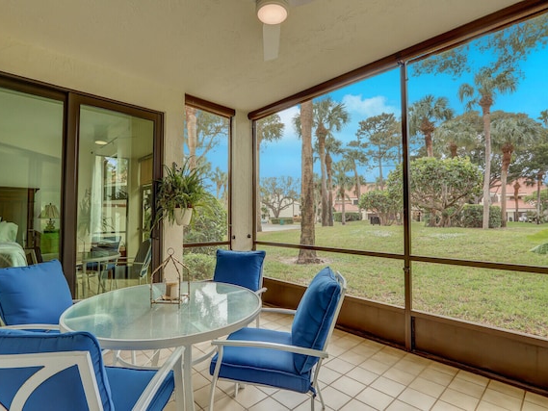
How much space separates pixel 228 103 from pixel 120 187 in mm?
1937

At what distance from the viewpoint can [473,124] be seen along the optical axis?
107 inches

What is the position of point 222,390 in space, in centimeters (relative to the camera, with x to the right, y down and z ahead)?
(-39, 139, 216)

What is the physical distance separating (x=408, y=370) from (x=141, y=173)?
11.3 feet

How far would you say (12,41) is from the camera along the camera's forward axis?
8.43ft

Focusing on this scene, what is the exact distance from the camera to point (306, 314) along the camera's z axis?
1.69 metres

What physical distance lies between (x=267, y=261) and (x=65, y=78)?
3344 mm

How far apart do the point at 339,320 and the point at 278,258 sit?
48.9 inches

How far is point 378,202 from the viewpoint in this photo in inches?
131

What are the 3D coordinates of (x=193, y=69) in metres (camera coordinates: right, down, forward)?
(-0.91, -1.53, 3.21)

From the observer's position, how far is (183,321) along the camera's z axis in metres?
1.67

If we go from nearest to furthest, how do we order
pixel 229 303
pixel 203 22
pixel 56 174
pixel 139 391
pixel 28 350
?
pixel 28 350, pixel 139 391, pixel 229 303, pixel 203 22, pixel 56 174

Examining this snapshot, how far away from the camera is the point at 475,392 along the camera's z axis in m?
2.21

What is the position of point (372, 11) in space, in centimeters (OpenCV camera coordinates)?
(78, -155, 232)

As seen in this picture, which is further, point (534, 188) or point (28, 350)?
point (534, 188)

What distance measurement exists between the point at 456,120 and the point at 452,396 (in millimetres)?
2342

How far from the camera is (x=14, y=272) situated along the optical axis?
1.87 meters

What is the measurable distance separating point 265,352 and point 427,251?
6.34 ft

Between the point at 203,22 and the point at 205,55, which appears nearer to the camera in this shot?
the point at 203,22

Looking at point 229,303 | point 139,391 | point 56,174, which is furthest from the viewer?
point 56,174

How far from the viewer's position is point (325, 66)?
3.21m

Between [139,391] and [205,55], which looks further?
[205,55]

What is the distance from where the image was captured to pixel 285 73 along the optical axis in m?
3.35
